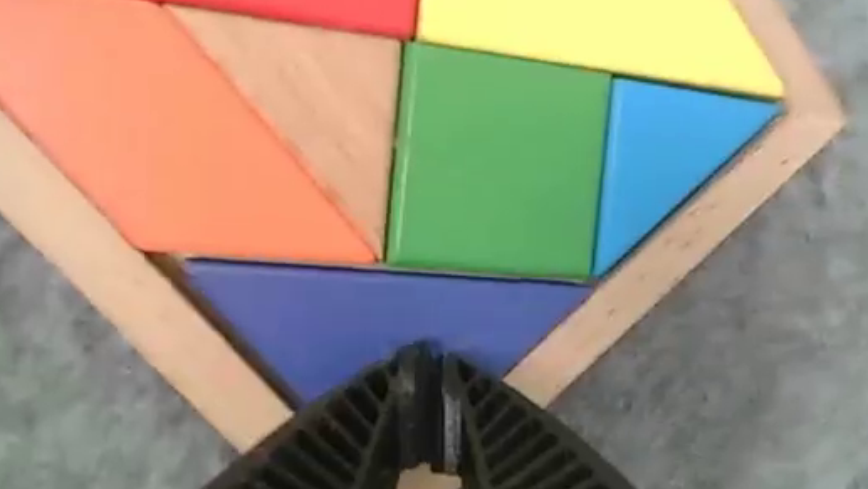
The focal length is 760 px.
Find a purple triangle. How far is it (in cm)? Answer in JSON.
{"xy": [381, 318], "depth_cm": 12.2}
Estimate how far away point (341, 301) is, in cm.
12.0
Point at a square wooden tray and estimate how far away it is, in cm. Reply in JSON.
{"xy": [716, 200], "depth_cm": 13.7}
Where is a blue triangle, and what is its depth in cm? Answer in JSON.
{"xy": [669, 157], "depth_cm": 13.2}
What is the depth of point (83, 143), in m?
0.107
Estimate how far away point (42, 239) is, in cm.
10.6
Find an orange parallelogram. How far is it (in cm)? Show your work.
Pixel: (131, 118)
Edge pixels: (79, 185), (212, 59)
Size in the image = sqrt((212 - 79)**2 + (185 - 59)**2) = 183 px
Actual size ~ 2.6 cm
Distance = focal length * actual size / size in the image = 760 * 2.6 / 183 = 10.8 cm
